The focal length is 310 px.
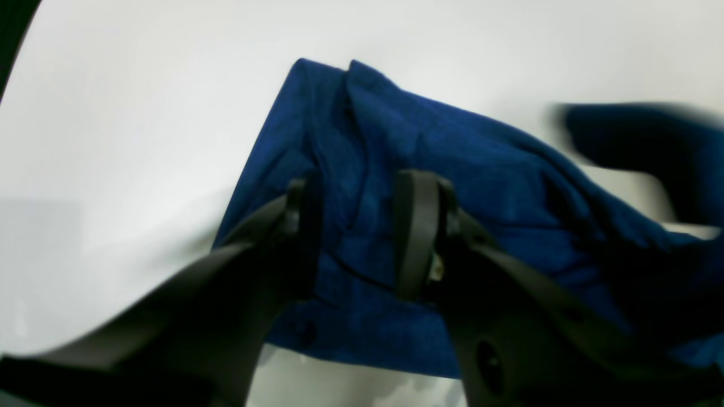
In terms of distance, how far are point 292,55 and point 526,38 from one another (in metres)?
0.163

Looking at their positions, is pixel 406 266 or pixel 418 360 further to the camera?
pixel 418 360

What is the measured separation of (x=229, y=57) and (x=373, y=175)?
0.305 ft

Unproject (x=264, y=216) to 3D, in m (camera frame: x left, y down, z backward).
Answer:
(0.032, 0.003, -0.096)

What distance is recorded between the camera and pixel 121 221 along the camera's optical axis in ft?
0.464

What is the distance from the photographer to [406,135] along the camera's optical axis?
0.173 metres

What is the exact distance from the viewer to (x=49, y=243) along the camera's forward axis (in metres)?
0.133

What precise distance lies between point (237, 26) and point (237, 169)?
7.0 centimetres

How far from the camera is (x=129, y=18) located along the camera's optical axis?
0.444 feet

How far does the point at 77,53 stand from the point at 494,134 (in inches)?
8.65

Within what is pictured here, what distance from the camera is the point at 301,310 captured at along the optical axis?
0.172m

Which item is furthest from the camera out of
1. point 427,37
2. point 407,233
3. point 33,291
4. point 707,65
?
point 707,65

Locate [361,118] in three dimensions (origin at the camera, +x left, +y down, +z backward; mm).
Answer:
(4, -47, -165)

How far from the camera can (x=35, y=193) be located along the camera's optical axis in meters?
0.130

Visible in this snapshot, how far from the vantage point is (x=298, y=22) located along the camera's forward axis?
0.525 ft

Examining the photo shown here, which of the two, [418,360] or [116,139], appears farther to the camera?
[418,360]

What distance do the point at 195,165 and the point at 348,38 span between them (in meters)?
0.106

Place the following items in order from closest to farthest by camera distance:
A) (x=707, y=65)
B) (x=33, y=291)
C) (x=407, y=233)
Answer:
1. (x=407, y=233)
2. (x=33, y=291)
3. (x=707, y=65)

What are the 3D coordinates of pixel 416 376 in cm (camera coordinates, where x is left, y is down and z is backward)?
(-3.2, 11.4, -20.6)

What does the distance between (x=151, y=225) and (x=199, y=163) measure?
0.121ft

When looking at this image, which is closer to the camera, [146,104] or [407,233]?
[407,233]

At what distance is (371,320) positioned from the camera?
18.5 cm

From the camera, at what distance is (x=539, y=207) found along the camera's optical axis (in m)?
0.212
